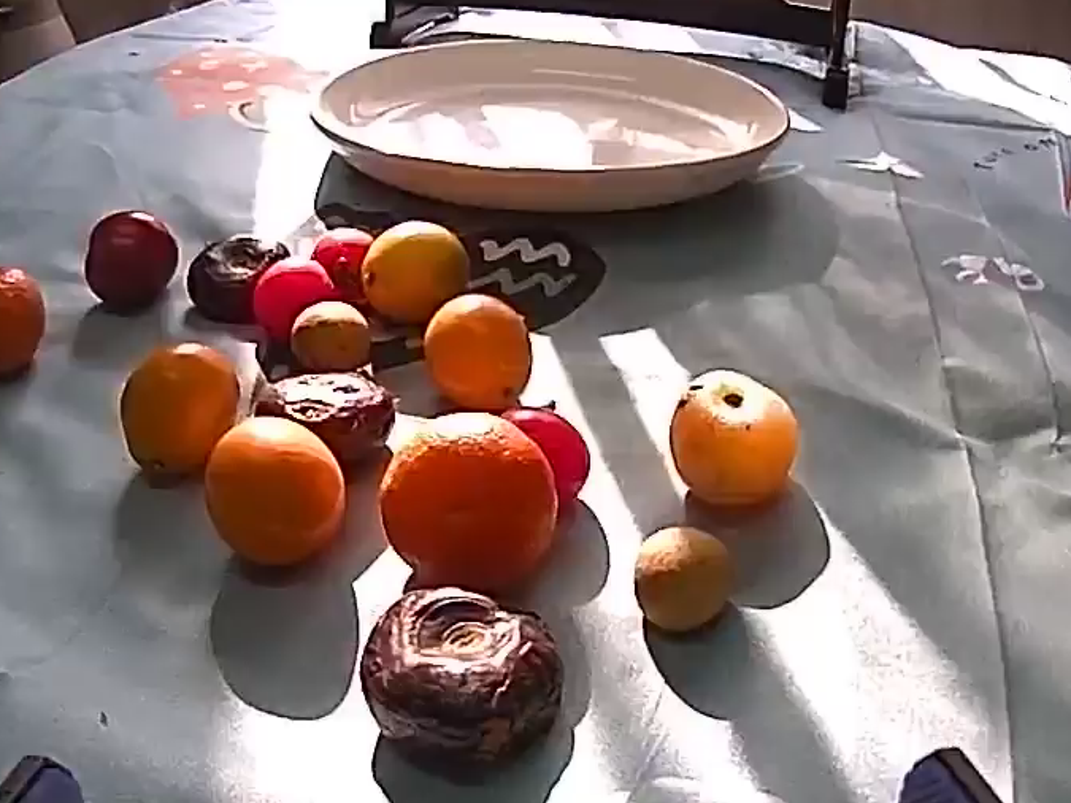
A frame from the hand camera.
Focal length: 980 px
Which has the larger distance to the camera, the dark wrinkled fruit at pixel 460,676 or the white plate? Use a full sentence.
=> Looking at the dark wrinkled fruit at pixel 460,676 and the white plate, the one further back is the white plate.
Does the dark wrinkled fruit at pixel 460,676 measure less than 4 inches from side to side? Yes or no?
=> yes
